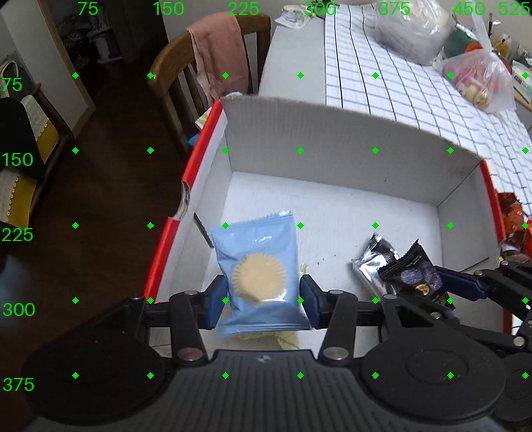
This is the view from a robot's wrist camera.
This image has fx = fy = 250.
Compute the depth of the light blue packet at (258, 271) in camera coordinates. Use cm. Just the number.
14.7
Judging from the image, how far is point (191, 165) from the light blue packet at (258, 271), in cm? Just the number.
8.6
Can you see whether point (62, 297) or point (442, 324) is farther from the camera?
point (62, 297)
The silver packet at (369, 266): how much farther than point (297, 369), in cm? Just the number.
16.6
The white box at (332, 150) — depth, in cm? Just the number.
23.3
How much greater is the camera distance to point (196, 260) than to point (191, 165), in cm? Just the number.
3.8
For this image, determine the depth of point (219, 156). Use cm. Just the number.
22.8
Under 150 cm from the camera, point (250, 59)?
Yes
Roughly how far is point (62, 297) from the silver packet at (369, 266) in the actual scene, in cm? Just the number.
131.1
